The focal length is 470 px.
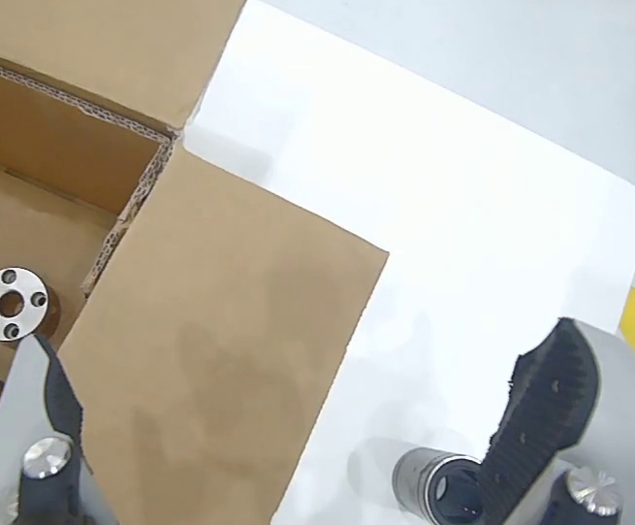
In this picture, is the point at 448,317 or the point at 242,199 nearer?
the point at 242,199

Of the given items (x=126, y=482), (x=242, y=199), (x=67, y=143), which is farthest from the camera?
(x=67, y=143)

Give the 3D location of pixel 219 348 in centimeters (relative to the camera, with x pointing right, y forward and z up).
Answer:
(-4.6, 21.0, -4.0)

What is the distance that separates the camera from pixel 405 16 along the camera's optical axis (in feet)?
4.485

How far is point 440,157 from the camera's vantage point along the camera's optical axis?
1.447 feet

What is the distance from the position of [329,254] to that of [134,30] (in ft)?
0.509

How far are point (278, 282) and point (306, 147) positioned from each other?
23.5 centimetres

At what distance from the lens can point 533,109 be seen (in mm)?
1307

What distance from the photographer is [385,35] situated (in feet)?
4.374

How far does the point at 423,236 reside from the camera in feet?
1.358

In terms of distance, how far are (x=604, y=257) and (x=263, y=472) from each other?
0.382m

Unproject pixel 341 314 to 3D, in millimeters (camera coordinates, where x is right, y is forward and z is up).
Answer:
(11, 224, -26)

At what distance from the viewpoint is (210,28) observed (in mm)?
249

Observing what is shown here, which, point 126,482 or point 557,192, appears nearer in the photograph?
point 126,482

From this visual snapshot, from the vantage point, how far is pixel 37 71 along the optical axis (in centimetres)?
23.8

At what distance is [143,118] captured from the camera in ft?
0.787

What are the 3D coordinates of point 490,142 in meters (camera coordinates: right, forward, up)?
(0.162, 0.453, 0.113)

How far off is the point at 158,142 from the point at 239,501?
181 millimetres

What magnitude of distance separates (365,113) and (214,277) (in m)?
0.286

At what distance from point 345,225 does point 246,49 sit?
0.654ft

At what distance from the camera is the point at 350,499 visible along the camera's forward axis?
13.32 inches

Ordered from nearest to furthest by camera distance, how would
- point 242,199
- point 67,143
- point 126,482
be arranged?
point 126,482 < point 242,199 < point 67,143
